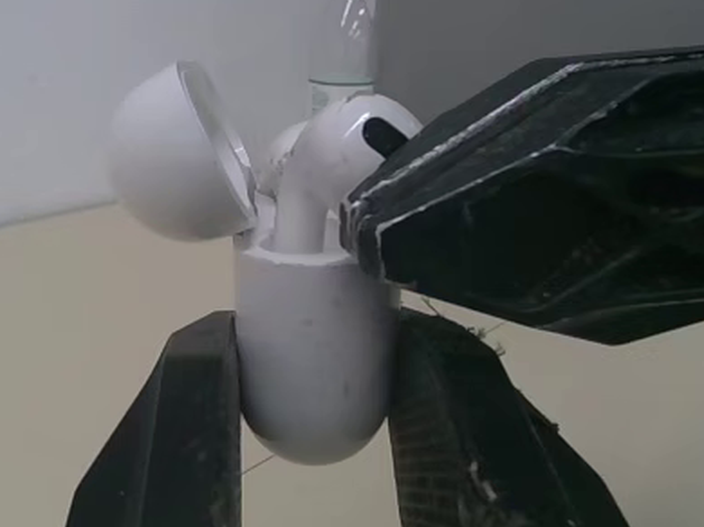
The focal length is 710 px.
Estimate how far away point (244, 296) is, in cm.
8.6
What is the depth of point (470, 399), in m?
0.071
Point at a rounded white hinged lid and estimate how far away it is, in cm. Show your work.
Location: (179, 166)
Edges: (138, 87), (213, 237)
Size in the image = √((213 - 138)² + (237 - 87)²) = 168 px
Physical size ≈ 1.9 cm
Depth = focal length · physical size / size in the image = 710 · 1.9 / 168 = 8.0 cm
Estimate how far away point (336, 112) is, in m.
0.082
